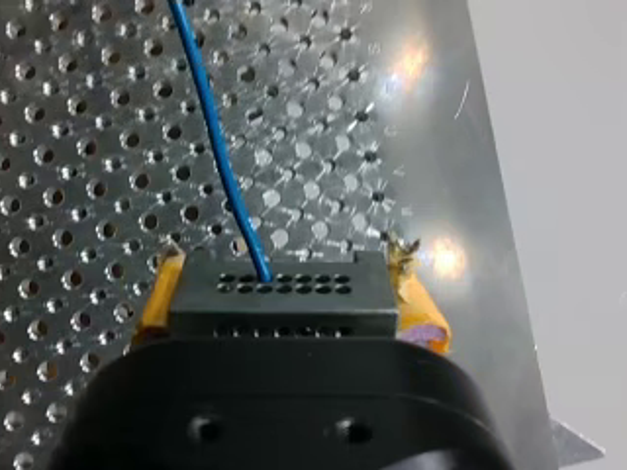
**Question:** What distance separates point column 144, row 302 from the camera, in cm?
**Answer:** ~27.6 cm

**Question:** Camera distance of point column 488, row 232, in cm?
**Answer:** ~29.6 cm

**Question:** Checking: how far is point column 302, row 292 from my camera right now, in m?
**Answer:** ~0.110 m

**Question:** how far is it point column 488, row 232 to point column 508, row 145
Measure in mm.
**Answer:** ~45 mm

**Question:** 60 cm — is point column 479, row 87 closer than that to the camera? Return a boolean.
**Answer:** true

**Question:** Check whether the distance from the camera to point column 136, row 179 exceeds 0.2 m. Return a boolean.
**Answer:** true

